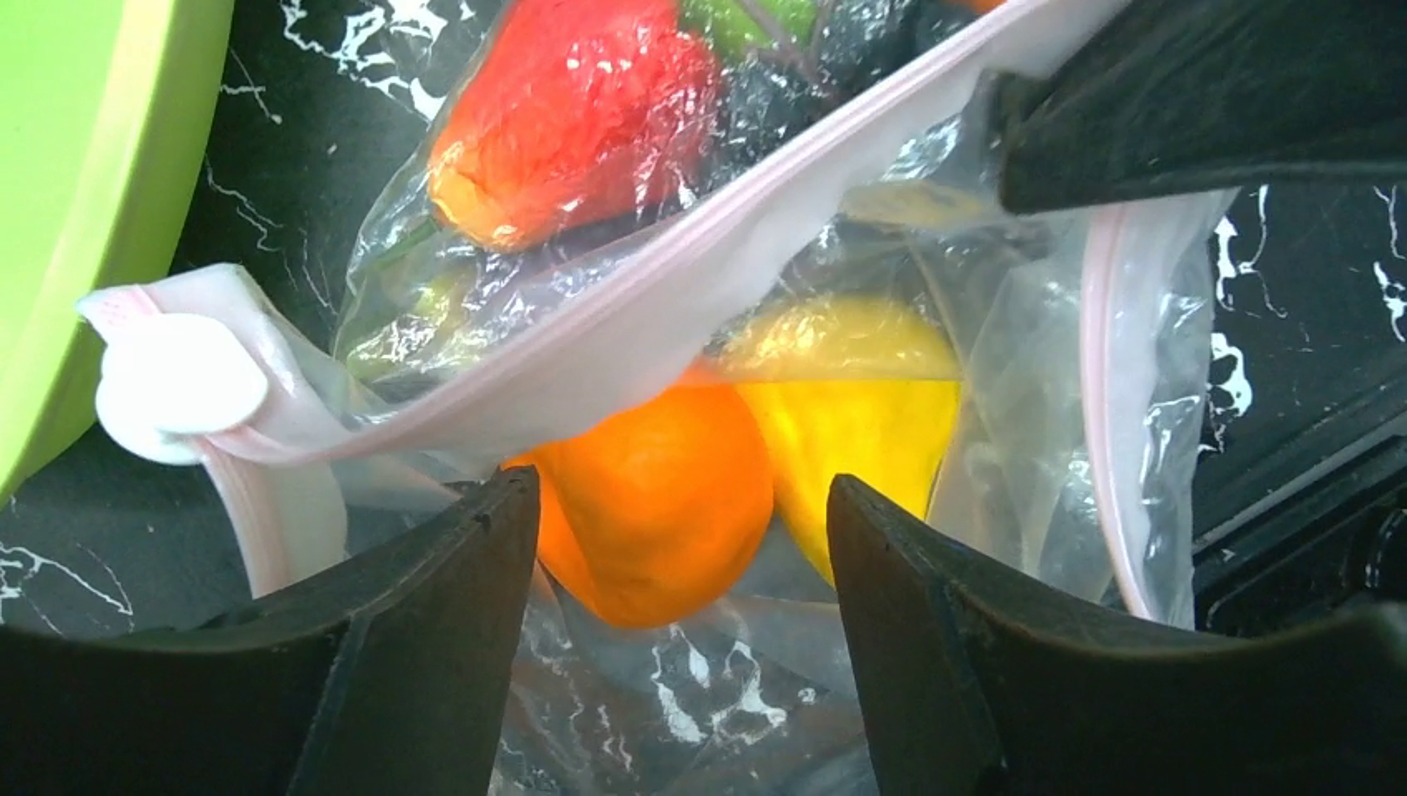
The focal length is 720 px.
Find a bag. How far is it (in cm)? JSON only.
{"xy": [701, 705], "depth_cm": 25.4}
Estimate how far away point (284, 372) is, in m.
0.108
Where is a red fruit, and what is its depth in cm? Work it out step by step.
Location: (569, 145)
Opposite edges: (447, 125), (712, 125)
Size in pixels = 712 - 447 = 265 px
Actual size ≈ 6.4 cm
Depth = focal length × actual size / size in pixels = 720 × 6.4 / 265 = 17.4 cm
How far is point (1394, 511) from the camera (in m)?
0.300
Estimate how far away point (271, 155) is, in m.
0.218
